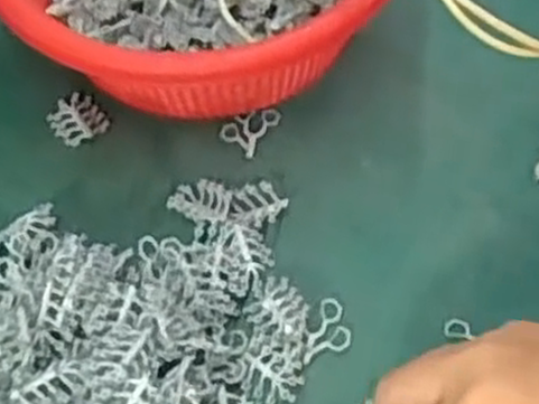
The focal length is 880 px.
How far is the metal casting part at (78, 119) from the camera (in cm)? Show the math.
Endpoints: (53, 134), (99, 105)
Real size: about 3.1 cm
Size in the image = sqrt((99 - 53)^2 + (134 - 105)^2) = 54 px
Depth = focal length * real size / size in the image = 880 * 3.1 / 54 = 50.5 cm
